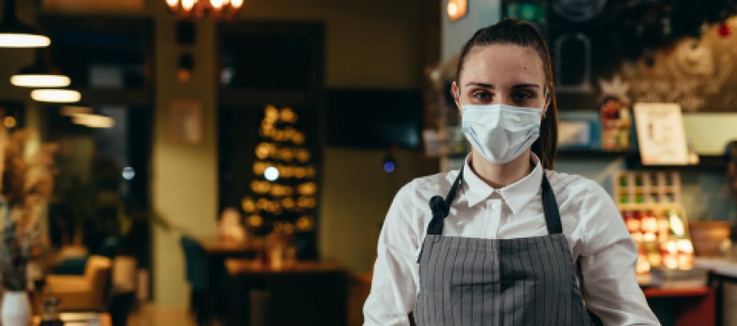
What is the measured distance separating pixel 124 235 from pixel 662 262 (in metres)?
6.83

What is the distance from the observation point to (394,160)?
912 cm

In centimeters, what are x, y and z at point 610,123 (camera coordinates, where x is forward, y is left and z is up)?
(516, -148, 24)

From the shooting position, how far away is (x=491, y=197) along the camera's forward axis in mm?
1547

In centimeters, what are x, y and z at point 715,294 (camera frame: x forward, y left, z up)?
(493, -203, -77)

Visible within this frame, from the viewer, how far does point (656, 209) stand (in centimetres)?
520

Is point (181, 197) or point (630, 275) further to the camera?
point (181, 197)

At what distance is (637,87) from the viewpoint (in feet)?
17.7

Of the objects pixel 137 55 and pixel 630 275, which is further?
pixel 137 55

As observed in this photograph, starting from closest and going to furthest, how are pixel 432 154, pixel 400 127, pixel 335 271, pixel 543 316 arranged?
1. pixel 543 316
2. pixel 432 154
3. pixel 335 271
4. pixel 400 127

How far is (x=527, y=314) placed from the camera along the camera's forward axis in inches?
56.4

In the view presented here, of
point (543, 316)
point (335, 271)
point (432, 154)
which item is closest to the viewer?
point (543, 316)

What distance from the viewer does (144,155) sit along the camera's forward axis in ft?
34.4

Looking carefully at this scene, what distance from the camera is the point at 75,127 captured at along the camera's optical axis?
10359 millimetres

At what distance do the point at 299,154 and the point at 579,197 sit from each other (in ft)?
30.6

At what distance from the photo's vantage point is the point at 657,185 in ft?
17.4

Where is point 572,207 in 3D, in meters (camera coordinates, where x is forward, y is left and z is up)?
(1.53, -0.37, -0.08)

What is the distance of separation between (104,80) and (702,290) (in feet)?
24.6

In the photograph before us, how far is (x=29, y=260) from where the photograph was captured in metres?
4.15

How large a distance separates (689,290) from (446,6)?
2209 millimetres

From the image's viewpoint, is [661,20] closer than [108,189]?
Yes

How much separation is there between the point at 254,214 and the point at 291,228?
0.51 metres

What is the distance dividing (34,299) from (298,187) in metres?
6.18
